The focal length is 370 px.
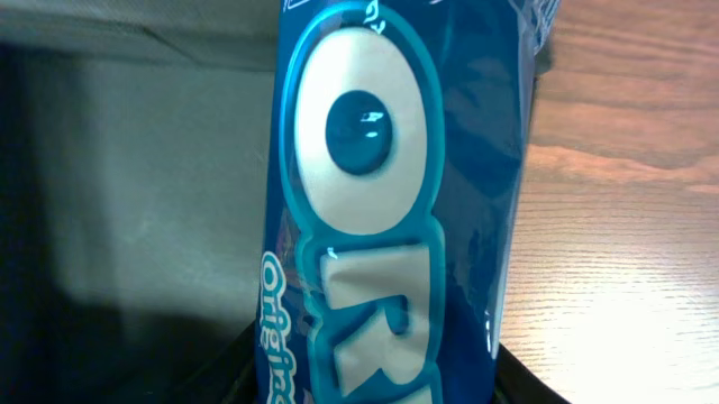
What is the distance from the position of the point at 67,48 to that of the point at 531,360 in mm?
321

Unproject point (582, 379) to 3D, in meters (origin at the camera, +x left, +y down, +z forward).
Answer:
(-0.166, 0.134, 0.272)

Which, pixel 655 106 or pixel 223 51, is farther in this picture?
pixel 655 106

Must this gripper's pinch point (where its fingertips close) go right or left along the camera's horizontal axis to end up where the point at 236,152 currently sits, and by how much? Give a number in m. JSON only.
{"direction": "left", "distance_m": 0.061}

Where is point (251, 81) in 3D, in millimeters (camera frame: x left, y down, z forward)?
(53, -57, 172)

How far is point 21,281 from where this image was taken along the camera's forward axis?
17.4 cm

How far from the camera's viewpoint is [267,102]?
0.176 m

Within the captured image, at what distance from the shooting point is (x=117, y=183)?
0.173m

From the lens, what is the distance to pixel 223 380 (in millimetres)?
60

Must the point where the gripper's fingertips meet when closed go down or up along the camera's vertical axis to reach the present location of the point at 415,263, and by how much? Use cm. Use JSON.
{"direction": "up", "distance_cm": 2.5}

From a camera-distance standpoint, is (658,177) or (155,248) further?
(658,177)

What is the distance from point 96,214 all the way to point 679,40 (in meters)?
0.334

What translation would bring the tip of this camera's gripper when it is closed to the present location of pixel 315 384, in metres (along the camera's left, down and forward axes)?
(0.006, -0.005, -0.038)

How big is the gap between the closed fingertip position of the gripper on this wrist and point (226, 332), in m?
0.138

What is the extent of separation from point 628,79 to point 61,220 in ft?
1.031

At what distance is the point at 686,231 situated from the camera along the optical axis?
25.4 centimetres

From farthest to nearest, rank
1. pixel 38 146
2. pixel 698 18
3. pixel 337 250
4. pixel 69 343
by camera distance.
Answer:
pixel 698 18 > pixel 69 343 > pixel 38 146 > pixel 337 250

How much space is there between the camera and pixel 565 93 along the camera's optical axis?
208 millimetres

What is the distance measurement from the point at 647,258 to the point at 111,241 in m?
0.333

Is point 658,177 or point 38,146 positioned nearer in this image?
point 38,146

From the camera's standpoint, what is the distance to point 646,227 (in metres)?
0.246

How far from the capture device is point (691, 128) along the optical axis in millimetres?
232

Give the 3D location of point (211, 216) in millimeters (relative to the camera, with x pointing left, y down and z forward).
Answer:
(77, 7, 185)

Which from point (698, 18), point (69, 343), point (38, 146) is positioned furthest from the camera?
point (698, 18)

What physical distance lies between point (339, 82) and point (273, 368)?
0.047m

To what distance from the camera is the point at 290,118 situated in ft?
0.183

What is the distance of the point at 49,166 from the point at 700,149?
37.3cm
